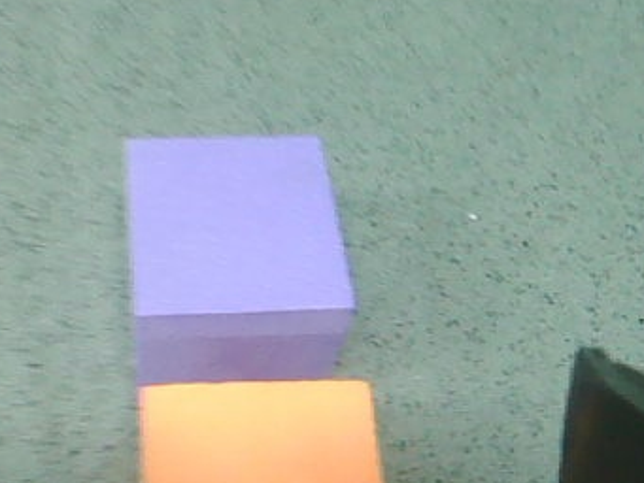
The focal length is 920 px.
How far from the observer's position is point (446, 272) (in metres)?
0.339

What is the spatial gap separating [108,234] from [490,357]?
138 millimetres

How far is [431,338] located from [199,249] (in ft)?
0.334

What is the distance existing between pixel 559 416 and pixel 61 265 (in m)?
0.173

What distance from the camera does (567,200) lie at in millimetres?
366

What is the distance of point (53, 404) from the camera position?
287 mm

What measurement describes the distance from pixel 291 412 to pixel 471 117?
0.612 feet

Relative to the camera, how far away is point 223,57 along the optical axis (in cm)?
38.0

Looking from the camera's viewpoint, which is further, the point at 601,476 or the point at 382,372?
the point at 382,372

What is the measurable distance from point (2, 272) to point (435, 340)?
0.491 ft

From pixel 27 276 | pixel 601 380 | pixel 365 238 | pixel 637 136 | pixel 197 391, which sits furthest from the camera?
pixel 637 136

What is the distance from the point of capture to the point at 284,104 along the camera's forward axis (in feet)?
1.215

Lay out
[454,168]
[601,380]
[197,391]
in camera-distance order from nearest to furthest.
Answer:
[601,380], [197,391], [454,168]

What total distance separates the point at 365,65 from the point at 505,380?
14.5 centimetres

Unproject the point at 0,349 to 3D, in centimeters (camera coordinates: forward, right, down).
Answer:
(29.4, -10.4, 3.6)

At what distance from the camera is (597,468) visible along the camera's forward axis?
0.306 ft

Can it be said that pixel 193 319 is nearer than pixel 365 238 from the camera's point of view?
Yes

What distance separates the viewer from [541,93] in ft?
1.300

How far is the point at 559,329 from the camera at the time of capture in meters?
0.334

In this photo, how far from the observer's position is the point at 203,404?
233 mm

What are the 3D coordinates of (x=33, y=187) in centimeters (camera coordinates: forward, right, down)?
(33.0, -10.6, -2.0)

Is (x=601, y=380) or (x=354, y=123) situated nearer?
(x=601, y=380)

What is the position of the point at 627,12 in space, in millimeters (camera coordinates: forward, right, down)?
(433, 135, -103)
